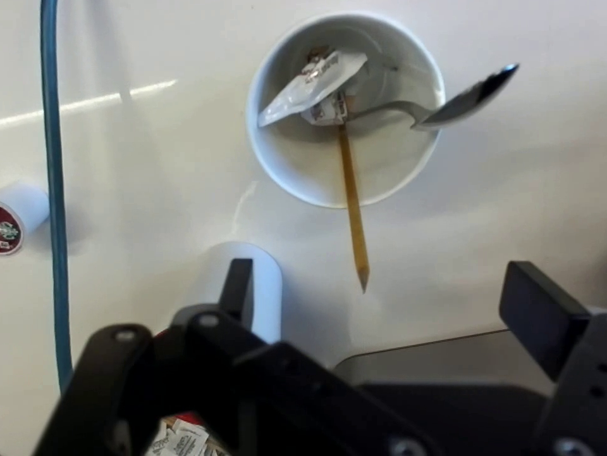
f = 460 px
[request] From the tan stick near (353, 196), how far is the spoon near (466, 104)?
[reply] 8.1 centimetres
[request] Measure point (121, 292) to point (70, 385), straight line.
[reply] 33.7 centimetres
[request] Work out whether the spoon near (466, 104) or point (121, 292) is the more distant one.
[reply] point (121, 292)
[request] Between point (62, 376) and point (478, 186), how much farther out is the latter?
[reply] 6.0 centimetres
